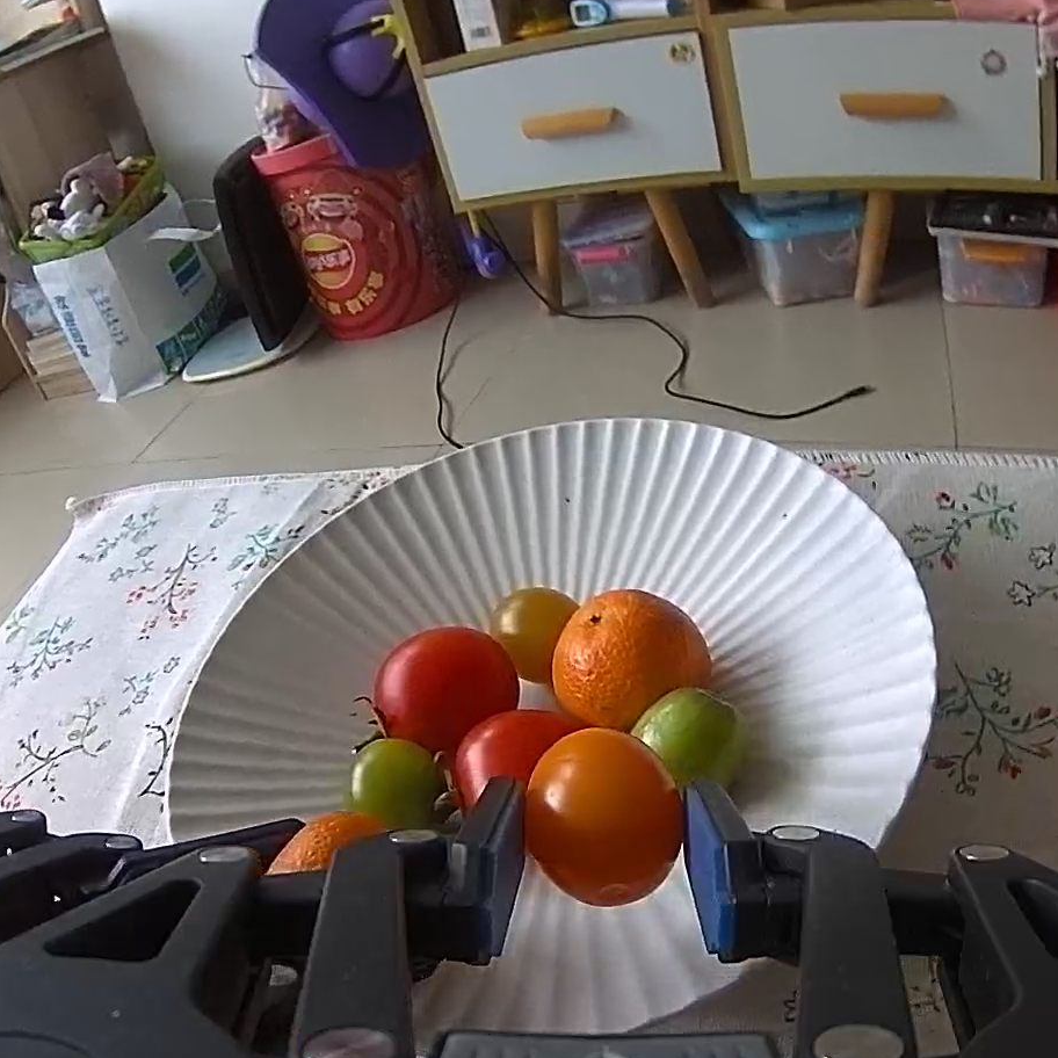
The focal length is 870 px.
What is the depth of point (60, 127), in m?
1.239
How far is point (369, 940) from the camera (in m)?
0.072
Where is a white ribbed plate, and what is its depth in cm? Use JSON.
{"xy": [798, 586], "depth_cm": 23.2}
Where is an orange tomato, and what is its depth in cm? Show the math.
Location: (606, 826)
Edges: (542, 756), (664, 878)
Apparent span = sqrt((664 - 542)^2 + (878 - 756)^2) = 173 px
Real span ≈ 2.8 cm
Depth = focal length * real span / apparent span = 870 * 2.8 / 173 = 14.1 cm
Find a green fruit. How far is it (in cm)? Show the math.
Location: (696, 732)
Edges: (662, 697), (733, 777)
Apparent span = sqrt((733 - 662)^2 + (777 - 697)^2) = 107 px
Real span ≈ 2.4 cm
Depth = focal length * real span / apparent span = 870 * 2.4 / 107 = 19.5 cm
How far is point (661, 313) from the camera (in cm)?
113.0
